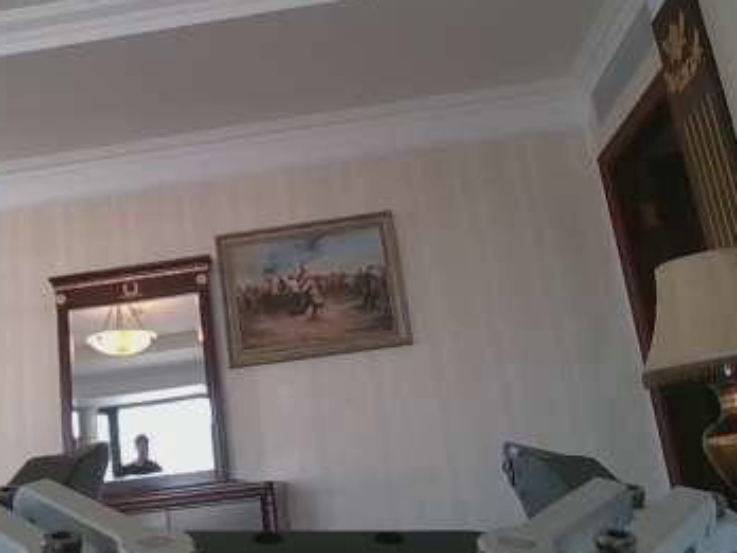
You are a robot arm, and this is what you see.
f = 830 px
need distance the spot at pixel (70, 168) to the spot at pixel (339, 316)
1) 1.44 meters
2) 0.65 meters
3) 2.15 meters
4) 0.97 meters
1
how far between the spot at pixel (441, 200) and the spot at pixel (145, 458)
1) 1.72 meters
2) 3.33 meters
1
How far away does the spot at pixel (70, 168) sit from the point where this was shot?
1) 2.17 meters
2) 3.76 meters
2
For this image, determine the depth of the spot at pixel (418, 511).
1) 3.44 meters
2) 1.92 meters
1
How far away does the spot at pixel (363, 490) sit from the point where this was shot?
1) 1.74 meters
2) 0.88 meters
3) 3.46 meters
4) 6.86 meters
3
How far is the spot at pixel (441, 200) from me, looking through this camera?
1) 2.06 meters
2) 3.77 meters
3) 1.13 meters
2
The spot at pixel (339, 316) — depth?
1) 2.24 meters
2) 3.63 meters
2
